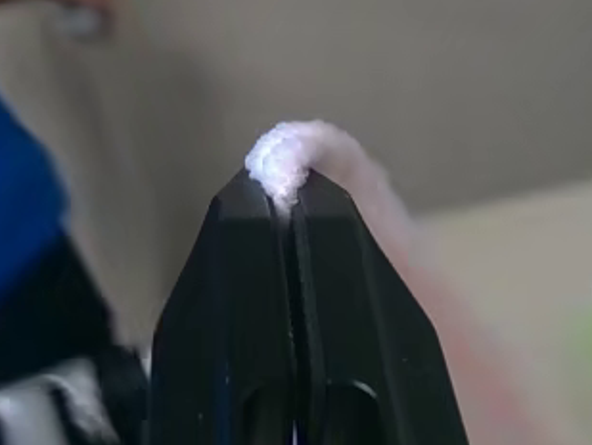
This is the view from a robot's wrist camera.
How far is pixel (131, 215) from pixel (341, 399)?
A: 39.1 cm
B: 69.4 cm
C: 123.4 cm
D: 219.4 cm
C

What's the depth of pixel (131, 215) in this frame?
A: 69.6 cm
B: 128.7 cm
B

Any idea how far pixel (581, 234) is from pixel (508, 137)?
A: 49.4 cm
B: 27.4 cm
A

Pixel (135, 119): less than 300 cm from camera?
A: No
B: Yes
B

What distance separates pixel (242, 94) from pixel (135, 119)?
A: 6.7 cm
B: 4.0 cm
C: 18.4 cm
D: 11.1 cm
C

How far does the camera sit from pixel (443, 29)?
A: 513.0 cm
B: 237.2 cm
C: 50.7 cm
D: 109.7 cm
D

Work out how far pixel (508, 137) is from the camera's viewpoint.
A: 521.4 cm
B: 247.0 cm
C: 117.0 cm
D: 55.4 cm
C

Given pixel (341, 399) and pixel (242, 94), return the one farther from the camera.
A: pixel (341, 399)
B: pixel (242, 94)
B

